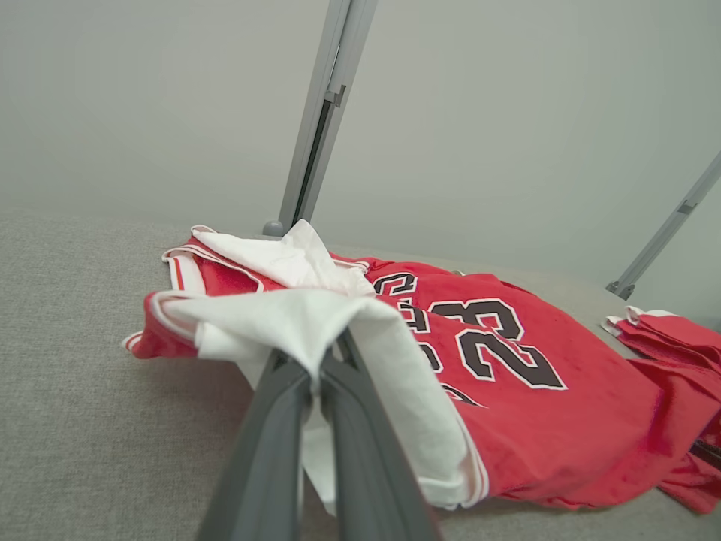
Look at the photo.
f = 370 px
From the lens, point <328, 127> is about 66.3cm away.
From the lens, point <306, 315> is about 8.8cm away.
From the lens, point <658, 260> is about 113.2cm away.
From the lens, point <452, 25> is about 63.6cm away.
